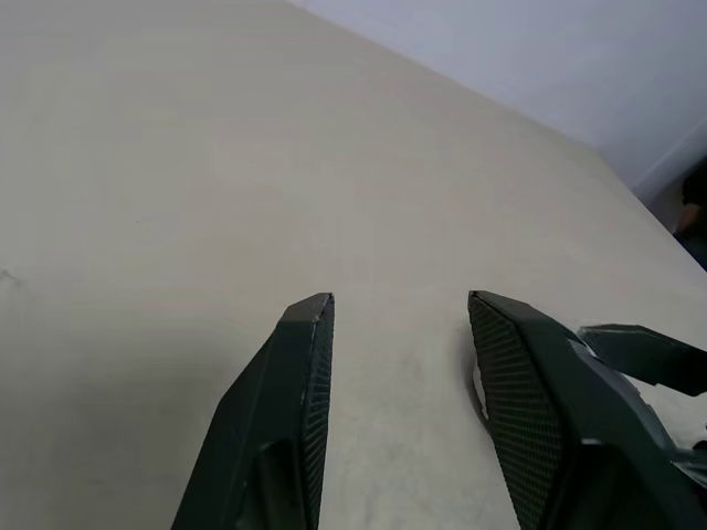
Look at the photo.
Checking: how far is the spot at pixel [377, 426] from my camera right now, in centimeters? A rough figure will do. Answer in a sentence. The spot at pixel [377, 426] appears at a camera distance of 18 cm.
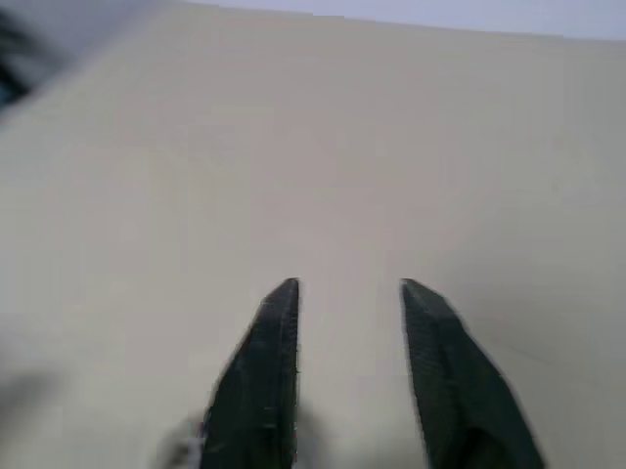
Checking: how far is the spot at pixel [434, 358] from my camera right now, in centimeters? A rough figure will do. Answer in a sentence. The spot at pixel [434, 358] appears at a camera distance of 7 cm.
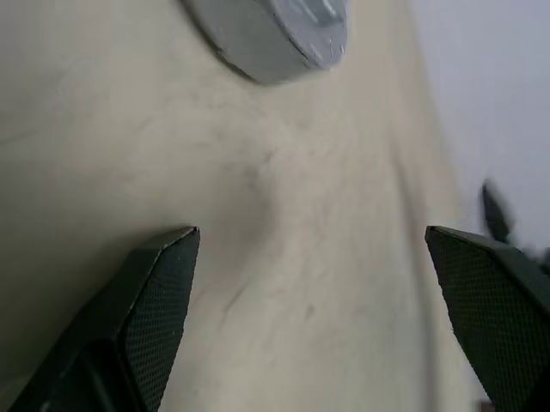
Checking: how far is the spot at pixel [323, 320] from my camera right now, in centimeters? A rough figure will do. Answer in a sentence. The spot at pixel [323, 320] appears at a camera distance of 16 cm.
